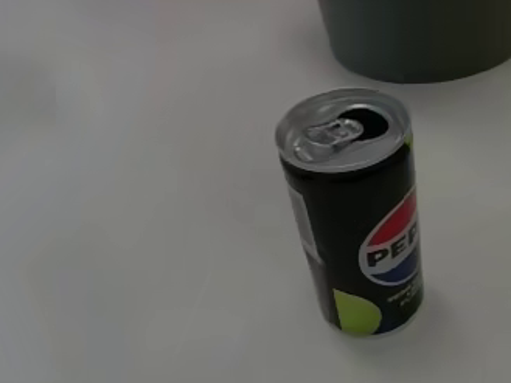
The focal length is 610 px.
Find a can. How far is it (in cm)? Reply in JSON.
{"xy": [351, 174], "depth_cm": 21.5}
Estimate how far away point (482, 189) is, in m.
0.346
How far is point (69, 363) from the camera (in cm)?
29.7
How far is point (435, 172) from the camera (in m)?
0.363
